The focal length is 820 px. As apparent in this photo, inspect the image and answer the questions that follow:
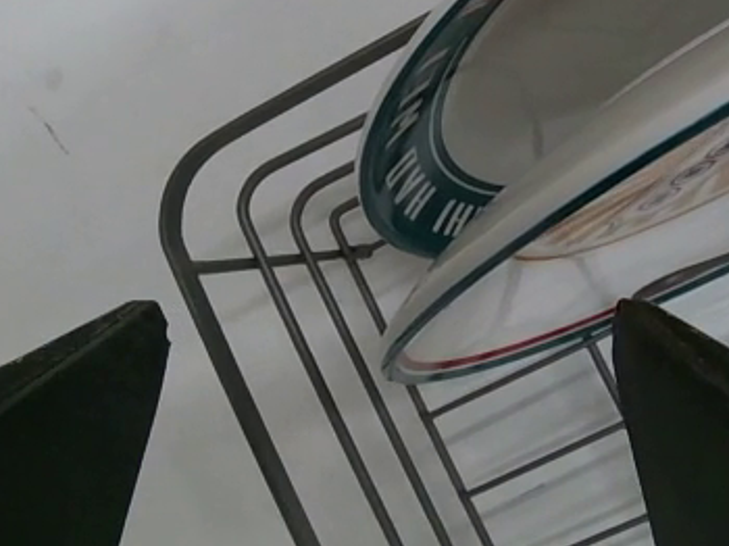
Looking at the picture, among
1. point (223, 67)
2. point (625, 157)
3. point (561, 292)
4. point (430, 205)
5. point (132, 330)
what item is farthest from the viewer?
point (223, 67)

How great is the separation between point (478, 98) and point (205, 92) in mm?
152

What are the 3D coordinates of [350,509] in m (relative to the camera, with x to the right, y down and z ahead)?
(-0.005, 0.089, 0.311)

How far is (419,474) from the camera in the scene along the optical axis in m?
0.306

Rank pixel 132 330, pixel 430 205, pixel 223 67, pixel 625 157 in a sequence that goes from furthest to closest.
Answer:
pixel 223 67 > pixel 430 205 > pixel 132 330 > pixel 625 157

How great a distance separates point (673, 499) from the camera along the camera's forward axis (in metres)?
0.114

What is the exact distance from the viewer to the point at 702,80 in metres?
0.097

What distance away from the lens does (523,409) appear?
0.297 meters

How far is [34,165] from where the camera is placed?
33.0 cm

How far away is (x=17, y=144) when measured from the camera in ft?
1.086

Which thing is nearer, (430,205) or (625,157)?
(625,157)

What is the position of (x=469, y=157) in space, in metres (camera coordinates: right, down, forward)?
(0.028, -0.031, 0.215)

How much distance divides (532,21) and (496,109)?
37mm

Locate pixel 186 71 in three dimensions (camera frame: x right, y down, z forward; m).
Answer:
(-0.069, -0.078, 0.316)

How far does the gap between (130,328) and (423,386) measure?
18.1cm

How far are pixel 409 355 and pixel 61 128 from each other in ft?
0.718

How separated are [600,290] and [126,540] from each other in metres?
0.207

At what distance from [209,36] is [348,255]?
101mm

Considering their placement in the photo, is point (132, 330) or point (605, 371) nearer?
point (132, 330)

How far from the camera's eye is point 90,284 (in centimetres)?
32.7

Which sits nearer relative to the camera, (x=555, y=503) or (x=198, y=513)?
(x=555, y=503)

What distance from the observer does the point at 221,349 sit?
200 millimetres

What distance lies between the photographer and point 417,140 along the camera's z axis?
0.189 meters
